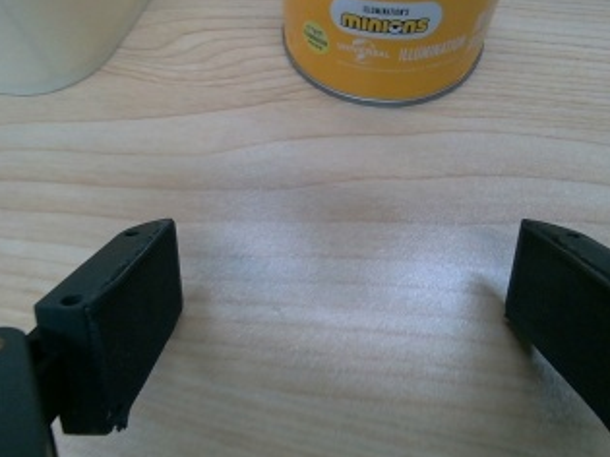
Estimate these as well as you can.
(1) closer one? pixel (x=516, y=227) / pixel (x=421, y=438)
A. pixel (x=516, y=227)
B. pixel (x=421, y=438)
Solution: B.
(2) depth from camera for pixel (x=359, y=279)
A. 106 millimeters
B. 187 millimeters
C. 61 millimeters
D. 34 millimeters
Solution: A.
(3) Pick the nearer of pixel (x=148, y=62) and pixel (x=41, y=194).
A. pixel (x=148, y=62)
B. pixel (x=41, y=194)
Solution: B.
(4) Tell me the distance from the viewpoint to pixel (x=16, y=316).
A. 218 millimeters
B. 25 millimeters
C. 51 millimeters
D. 106 millimeters
Solution: D.
(5) Let me know whether pixel (x=446, y=142) is farther from the camera than 200 millimeters.
A. Yes
B. No
Solution: B.
